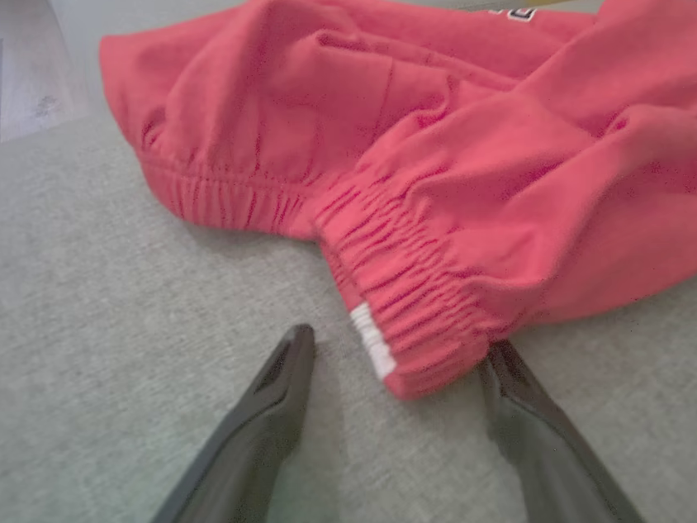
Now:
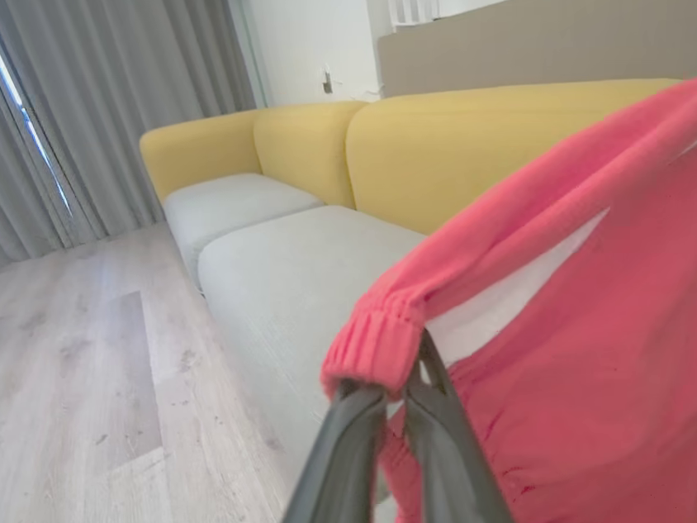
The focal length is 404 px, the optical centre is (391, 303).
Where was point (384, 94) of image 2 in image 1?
out of view
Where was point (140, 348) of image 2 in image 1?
out of view
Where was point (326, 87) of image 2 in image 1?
out of view
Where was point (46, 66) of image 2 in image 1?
out of view
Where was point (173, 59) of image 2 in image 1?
out of view
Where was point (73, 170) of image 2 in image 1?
out of view
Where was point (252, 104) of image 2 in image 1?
out of view
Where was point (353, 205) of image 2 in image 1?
out of view
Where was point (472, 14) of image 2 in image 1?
out of view
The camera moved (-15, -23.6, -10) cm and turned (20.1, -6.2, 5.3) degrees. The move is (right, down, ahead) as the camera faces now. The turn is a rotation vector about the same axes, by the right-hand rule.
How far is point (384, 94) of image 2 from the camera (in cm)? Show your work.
In image 1: out of view, so can't triangulate
Estimated depth ≈ 169.1 cm
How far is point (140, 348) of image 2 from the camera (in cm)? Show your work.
In image 1: out of view, so can't triangulate
Estimated depth ≈ 145.4 cm
